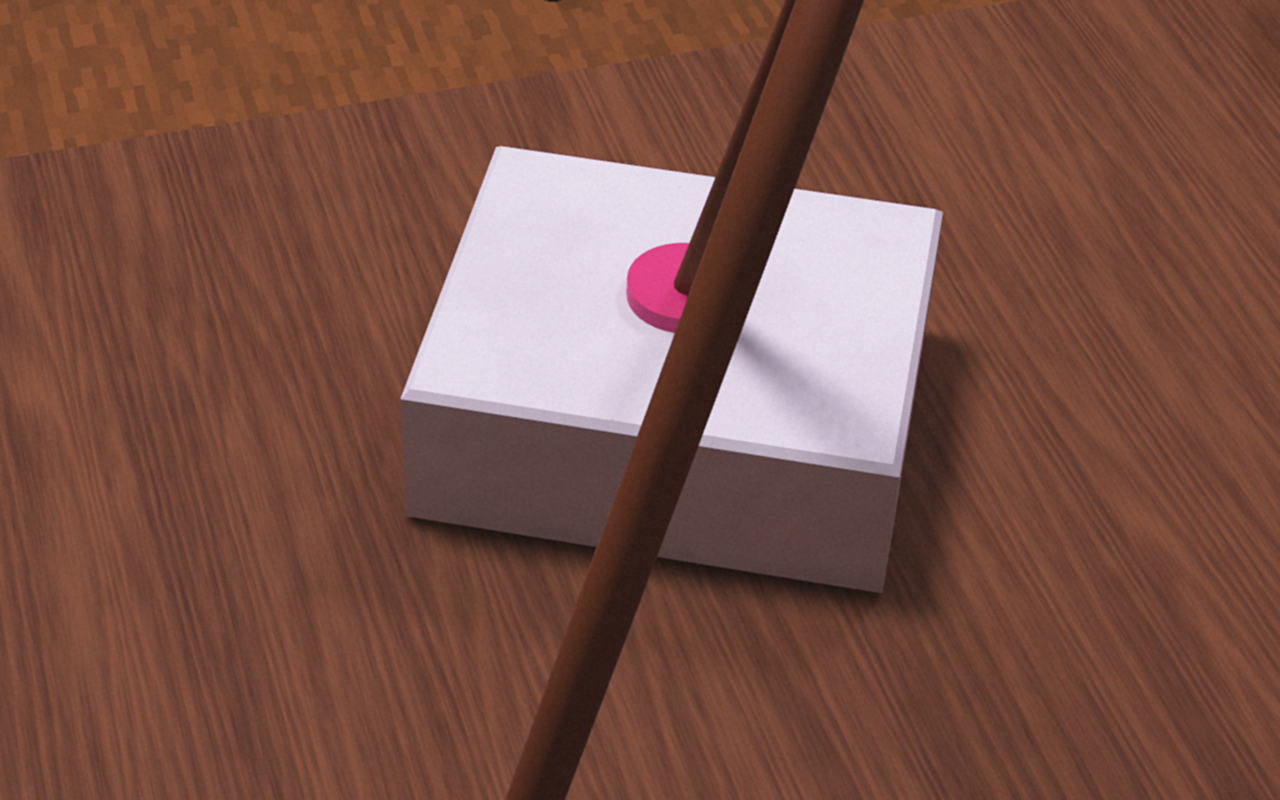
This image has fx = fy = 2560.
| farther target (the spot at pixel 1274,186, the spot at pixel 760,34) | spot at pixel 760,34 |
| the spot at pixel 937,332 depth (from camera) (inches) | 28.1 |
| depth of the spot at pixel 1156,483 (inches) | 26.5 |
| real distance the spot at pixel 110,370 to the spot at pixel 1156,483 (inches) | 11.0 |
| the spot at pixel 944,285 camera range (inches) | 28.7 |
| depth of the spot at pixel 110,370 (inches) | 27.2 |
